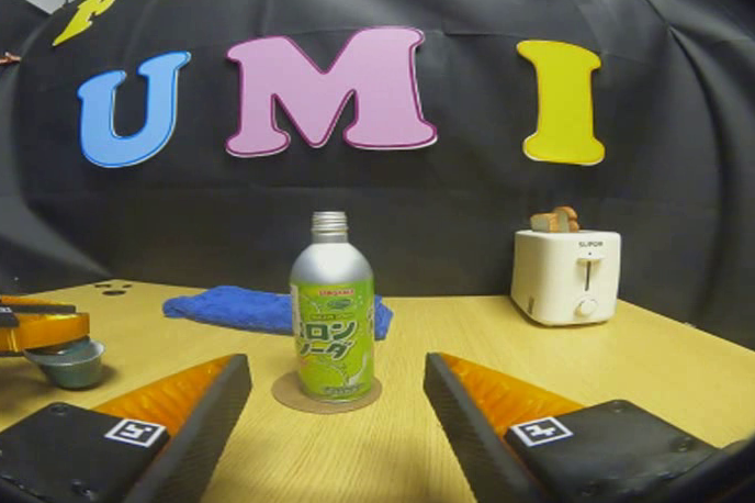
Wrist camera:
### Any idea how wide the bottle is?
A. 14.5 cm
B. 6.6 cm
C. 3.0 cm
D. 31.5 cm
B

